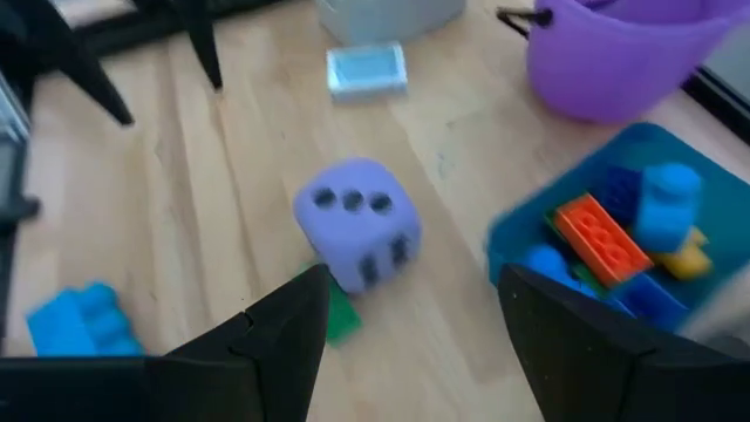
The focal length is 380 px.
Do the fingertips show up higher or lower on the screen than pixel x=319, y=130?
The fingertips are lower in the 2D image.
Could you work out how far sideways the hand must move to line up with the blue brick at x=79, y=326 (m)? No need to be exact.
Something like 0.25 metres left.
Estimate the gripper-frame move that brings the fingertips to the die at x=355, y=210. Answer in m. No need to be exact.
Move the gripper 0.03 metres left, 0.04 metres down and 0.17 metres forward.
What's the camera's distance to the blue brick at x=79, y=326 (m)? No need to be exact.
0.30 metres.
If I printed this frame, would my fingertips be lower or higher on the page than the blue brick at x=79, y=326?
The fingertips are higher in the frame.
